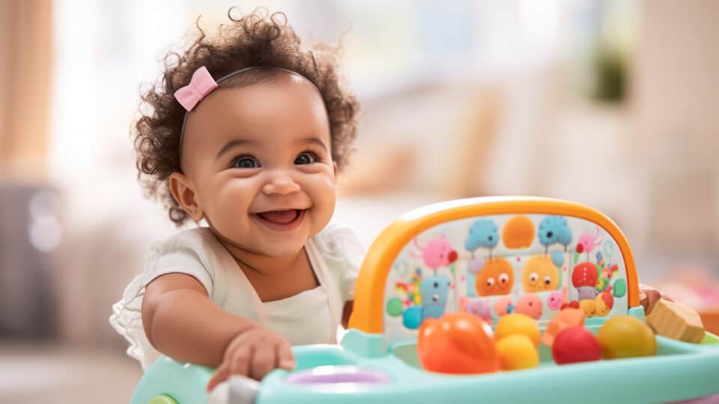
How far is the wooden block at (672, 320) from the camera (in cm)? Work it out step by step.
Edge pixels: (646, 315), (705, 330)
True size ≈ 3.9 cm
Apparent size = √((705 - 646)² + (330 - 315)²) = 61 px
Focal length ≈ 1900 px
Distance from the camera = focal length × true size / apparent size = 1900 × 3.9 / 61 = 121.5 cm
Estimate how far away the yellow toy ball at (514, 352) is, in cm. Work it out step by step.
Edge pixels: (496, 352), (538, 352)
True size ≈ 2.5 cm
Apparent size = 538 - 496 = 42 px
Distance from the camera = focal length × true size / apparent size = 1900 × 2.5 / 42 = 113.1 cm
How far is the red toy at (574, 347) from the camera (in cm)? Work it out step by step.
Edge pixels: (551, 349), (602, 349)
True size ≈ 3.1 cm
Apparent size = 602 - 551 = 51 px
Distance from the camera = focal length × true size / apparent size = 1900 × 3.1 / 51 = 115.5 cm
